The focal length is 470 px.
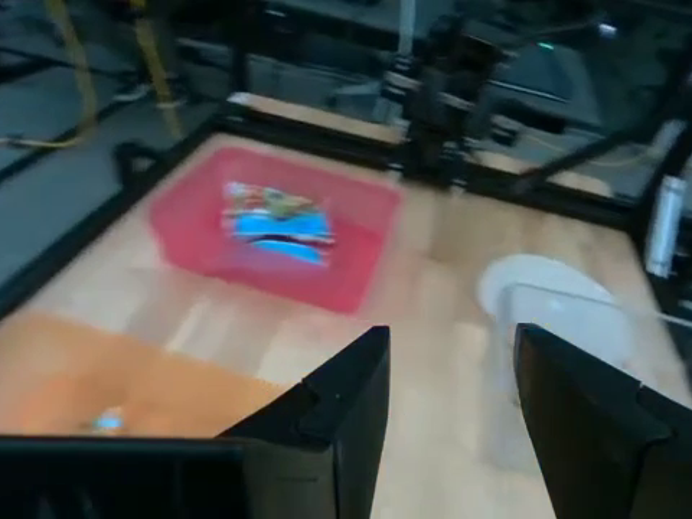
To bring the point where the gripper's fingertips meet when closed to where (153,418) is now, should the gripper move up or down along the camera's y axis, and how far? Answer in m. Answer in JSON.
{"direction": "down", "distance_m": 0.113}

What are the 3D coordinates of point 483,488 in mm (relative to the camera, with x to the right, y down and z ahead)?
(118, 195, 384)

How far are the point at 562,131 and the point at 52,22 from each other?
11.803 feet

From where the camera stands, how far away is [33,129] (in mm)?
2344

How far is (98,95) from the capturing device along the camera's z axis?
2712mm

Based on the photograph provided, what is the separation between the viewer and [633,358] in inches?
20.88

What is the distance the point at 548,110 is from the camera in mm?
984

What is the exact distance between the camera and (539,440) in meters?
0.075

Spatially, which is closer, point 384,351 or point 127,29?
point 384,351

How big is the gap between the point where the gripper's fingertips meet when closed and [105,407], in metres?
0.388

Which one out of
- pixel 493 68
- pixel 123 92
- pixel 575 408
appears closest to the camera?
pixel 575 408

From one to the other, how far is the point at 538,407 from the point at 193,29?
2.580m

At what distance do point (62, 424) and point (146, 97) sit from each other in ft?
9.065

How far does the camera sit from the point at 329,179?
641 millimetres

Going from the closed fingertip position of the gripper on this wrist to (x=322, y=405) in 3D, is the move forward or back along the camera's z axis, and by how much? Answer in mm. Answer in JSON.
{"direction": "back", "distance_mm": 41}

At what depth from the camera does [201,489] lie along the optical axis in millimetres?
36

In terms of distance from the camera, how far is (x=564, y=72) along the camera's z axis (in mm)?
1208

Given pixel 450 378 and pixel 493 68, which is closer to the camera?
pixel 450 378

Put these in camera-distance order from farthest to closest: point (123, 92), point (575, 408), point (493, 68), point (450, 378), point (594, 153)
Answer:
point (123, 92), point (594, 153), point (493, 68), point (450, 378), point (575, 408)

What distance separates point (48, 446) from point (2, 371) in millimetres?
445

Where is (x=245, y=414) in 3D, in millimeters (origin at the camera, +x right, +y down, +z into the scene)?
(-86, 136, 418)

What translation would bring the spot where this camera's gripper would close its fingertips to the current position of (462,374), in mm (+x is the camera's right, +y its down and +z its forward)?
(101, 101, 373)

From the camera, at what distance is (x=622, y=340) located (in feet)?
1.777

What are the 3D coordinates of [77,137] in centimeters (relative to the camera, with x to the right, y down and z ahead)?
(-127.3, -58.2, 236.9)

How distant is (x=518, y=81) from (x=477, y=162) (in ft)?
1.231

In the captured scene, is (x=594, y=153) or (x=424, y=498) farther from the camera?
(x=594, y=153)

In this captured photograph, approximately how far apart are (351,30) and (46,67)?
2.622m
